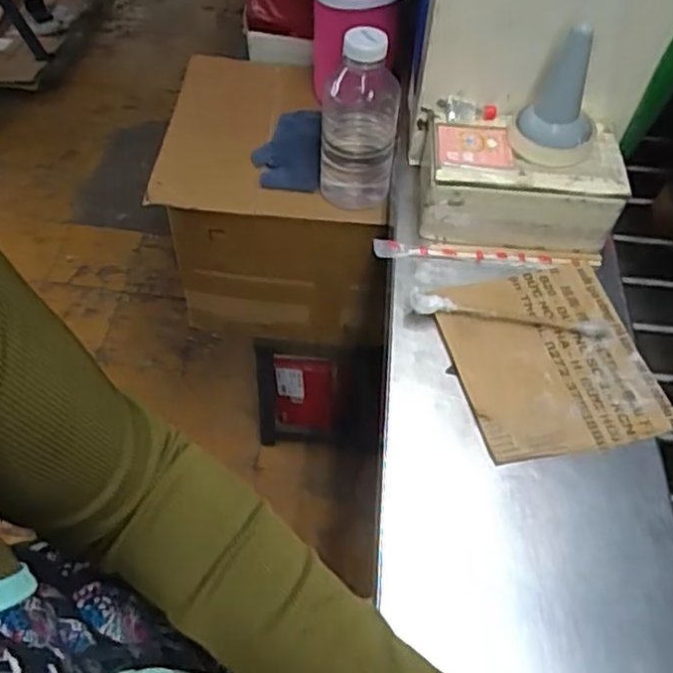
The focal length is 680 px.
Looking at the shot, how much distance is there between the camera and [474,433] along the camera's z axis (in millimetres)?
628

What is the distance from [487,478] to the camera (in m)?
0.603

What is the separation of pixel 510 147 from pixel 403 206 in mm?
178

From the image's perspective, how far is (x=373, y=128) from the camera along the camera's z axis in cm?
84.8

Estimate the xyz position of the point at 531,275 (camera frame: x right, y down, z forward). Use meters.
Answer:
(0.204, -0.066, 0.734)

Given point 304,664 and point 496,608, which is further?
point 496,608

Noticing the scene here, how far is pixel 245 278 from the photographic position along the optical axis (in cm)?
100.7

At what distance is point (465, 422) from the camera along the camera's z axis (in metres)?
0.635

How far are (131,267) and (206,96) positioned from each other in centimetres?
76.7

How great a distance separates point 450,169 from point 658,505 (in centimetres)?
36.1

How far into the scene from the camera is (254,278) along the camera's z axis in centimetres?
100.6

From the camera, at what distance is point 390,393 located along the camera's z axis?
0.640 meters

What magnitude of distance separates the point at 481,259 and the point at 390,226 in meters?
0.165

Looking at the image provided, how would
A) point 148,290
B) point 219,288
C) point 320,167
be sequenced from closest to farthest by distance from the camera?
point 320,167, point 219,288, point 148,290

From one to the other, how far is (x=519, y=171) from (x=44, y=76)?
6.697ft

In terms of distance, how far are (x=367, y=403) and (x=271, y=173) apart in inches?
22.78

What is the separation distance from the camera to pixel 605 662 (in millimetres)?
528

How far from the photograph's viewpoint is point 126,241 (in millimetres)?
1829

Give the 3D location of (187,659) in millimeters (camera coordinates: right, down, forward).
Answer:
(-85, 181, 395)

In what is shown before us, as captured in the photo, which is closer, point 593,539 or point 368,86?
point 593,539

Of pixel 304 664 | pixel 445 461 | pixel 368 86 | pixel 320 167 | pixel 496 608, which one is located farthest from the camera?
pixel 320 167

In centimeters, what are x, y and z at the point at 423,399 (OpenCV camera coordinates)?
(7.9, 5.6, 64.2)
